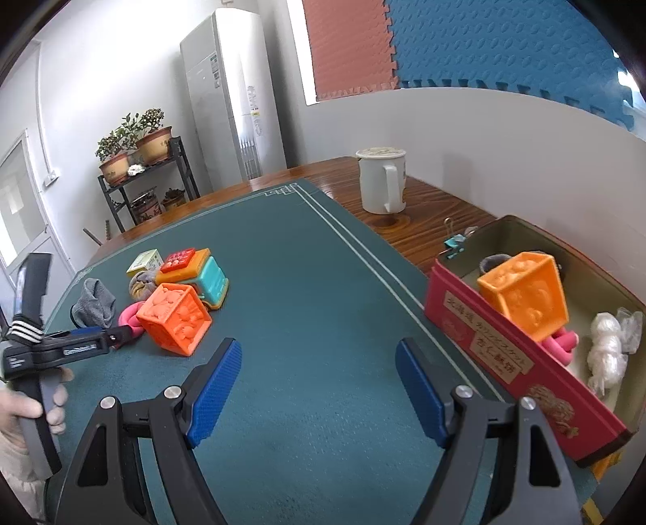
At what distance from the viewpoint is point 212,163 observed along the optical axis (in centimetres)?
134.8

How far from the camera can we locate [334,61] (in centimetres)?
67.1

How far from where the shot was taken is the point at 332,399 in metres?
0.178

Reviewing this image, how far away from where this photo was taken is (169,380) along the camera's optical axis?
0.682 ft

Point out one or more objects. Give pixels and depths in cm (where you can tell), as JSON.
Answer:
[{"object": "pink tube", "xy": [561, 343]}, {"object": "red container", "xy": [513, 364], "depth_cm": 13.1}, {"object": "wooden table", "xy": [436, 214], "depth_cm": 39.2}, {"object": "white mug", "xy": [382, 182], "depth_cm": 37.9}, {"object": "orange cube", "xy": [525, 295], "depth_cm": 12.4}, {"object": "binder clip", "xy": [454, 240], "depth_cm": 20.7}]

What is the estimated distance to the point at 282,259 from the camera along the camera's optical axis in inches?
13.68

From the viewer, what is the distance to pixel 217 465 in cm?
13.8

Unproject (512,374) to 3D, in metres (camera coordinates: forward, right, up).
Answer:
(0.133, 0.145, -0.075)

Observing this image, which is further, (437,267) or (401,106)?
(401,106)

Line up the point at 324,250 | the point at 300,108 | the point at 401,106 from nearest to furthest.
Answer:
1. the point at 324,250
2. the point at 401,106
3. the point at 300,108

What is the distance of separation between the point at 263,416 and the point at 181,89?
193.5 cm

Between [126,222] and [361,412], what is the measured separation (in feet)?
6.610

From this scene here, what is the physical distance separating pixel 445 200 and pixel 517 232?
8.49 inches

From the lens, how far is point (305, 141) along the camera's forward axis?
1.233 meters

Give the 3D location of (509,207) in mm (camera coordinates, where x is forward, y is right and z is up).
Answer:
(322, 325, 111)

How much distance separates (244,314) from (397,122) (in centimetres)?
56.8

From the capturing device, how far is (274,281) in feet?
1.024

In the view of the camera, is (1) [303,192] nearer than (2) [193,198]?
Yes
